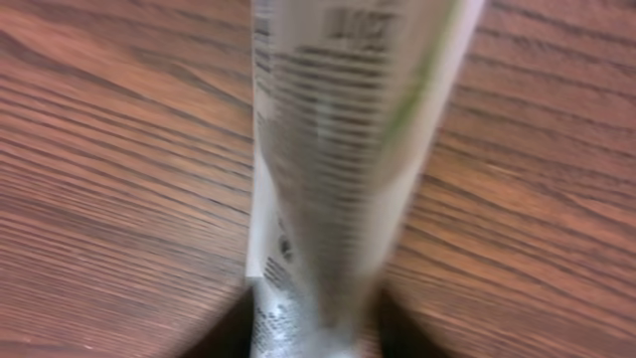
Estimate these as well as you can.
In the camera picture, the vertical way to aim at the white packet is up.
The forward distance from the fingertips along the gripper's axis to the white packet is three centimetres.
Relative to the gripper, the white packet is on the right.
